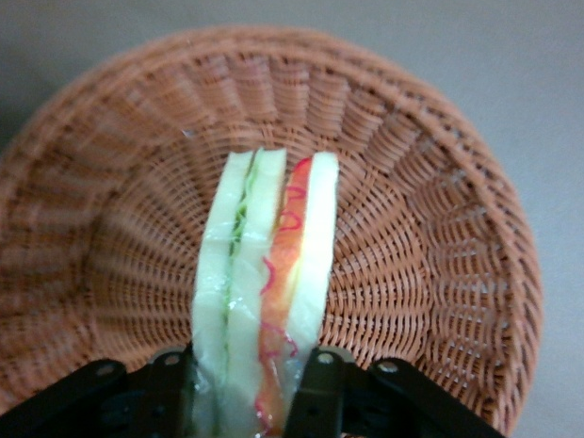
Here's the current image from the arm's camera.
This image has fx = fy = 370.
Give me the depth of the sandwich at (261,294). Use inches. Answer in a sentence.
The sandwich at (261,294) lies at roughly 4.9 inches from the camera.
How much more remote from the camera is the spot at (183,81) than the spot at (283,241), in inches? Answer in a sentence.
Along the viewing axis, the spot at (183,81) lies beyond the spot at (283,241) by 2.0 inches.
Identify the one closer to the camera: the spot at (408,353) or the spot at (282,294). Answer in a sentence.
Looking at the spot at (408,353) and the spot at (282,294), the camera sits closer to the spot at (282,294).
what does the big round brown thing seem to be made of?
wicker or something like it
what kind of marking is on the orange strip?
thin red squiggly lines
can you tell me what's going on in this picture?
a wrapped sandwich is sitting in a round brown woven basket, with black gripper parts along the bottom edge.
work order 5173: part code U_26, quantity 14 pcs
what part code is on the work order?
the part code is U_26.
